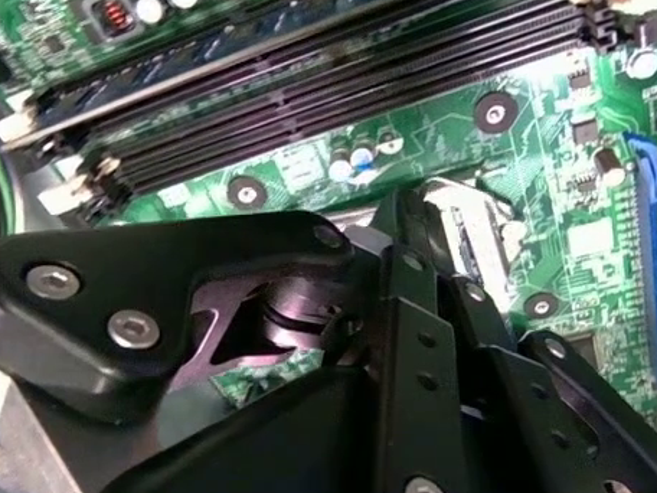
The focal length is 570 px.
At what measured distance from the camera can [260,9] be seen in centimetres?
13.4

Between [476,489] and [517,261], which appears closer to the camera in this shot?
[476,489]

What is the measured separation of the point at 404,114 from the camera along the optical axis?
15.6cm

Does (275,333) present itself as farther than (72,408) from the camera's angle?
Yes

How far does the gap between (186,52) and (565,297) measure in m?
0.142

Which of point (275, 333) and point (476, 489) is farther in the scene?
point (275, 333)

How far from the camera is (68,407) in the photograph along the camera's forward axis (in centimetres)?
7.1

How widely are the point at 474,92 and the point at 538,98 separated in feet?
0.056

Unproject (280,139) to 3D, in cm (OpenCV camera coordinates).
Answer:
(-1.3, -2.9, 15.5)

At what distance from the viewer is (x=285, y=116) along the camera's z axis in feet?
0.499

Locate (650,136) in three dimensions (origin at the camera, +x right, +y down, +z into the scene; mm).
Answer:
(90, -31, 154)

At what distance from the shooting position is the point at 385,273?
11.3 cm

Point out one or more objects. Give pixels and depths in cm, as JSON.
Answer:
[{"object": "socket", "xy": [471, 235], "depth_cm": 17.2}]

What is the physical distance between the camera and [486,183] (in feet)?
0.545

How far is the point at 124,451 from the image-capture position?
0.070 meters

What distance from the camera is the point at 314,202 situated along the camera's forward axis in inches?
6.84

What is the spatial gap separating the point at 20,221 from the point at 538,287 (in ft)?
0.541

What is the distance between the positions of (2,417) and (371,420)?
0.048 meters
